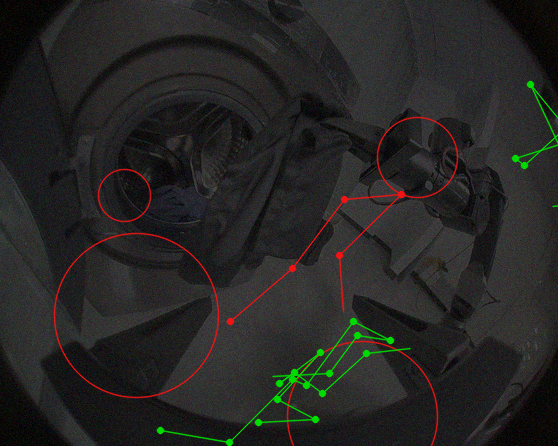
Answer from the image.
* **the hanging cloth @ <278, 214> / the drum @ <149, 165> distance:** 50.1cm
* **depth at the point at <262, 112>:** 22.6cm
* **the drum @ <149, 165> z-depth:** 37.4cm
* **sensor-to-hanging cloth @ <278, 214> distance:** 15.5cm
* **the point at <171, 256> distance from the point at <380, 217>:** 265.0cm
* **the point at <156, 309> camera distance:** 36.6cm
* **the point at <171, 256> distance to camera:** 29.4cm
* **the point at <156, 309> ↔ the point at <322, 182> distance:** 59.3cm
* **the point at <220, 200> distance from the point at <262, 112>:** 18.5cm
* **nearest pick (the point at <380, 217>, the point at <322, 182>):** the point at <322, 182>
